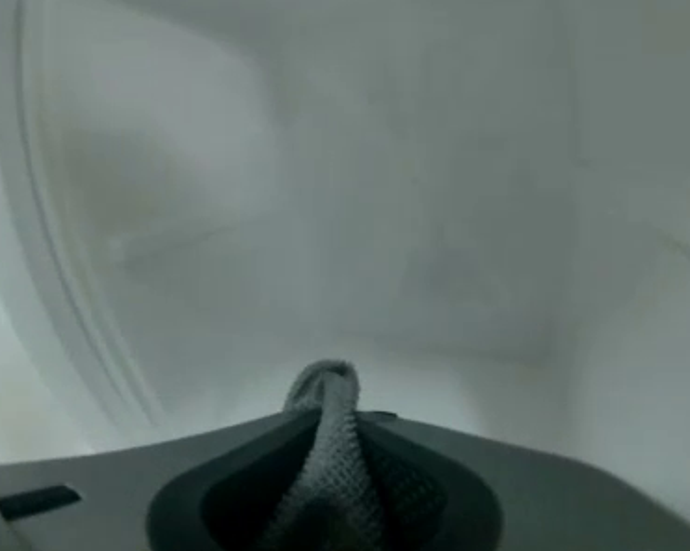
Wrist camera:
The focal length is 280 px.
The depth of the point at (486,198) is 148 millimetres.
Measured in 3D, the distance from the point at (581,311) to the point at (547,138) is 102 millimetres.
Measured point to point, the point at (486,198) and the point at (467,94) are 60 millimetres apart.
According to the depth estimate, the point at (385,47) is 140 millimetres from the camera.
